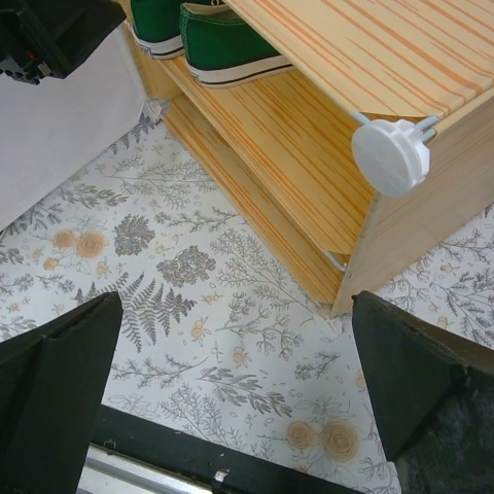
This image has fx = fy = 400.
1. Compute the distance along the gripper's forward axis from the finger tips to the green sneaker @ (227, 56).
a) 6.2 in
b) 12.8 in
b
2. Is my end effector aligned on the green sneaker @ (227, 56) inside 1 in?
a) No
b) Yes
a
